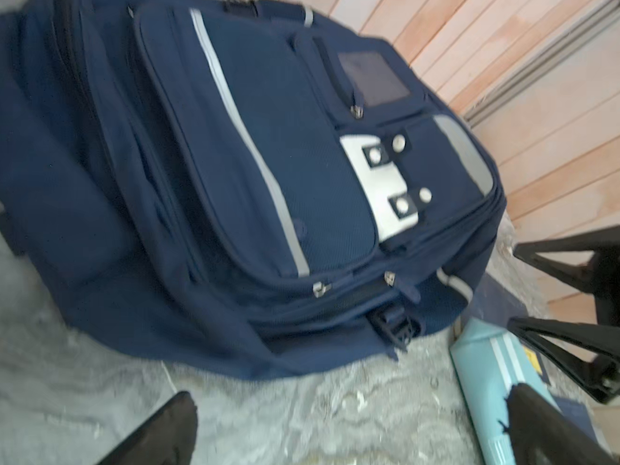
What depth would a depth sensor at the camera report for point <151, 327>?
Approximately 18.0 centimetres
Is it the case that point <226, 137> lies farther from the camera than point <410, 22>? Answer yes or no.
No
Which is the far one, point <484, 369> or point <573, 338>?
Point <484, 369>
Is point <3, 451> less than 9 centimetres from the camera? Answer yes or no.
No
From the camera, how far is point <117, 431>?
Approximately 19.2 centimetres
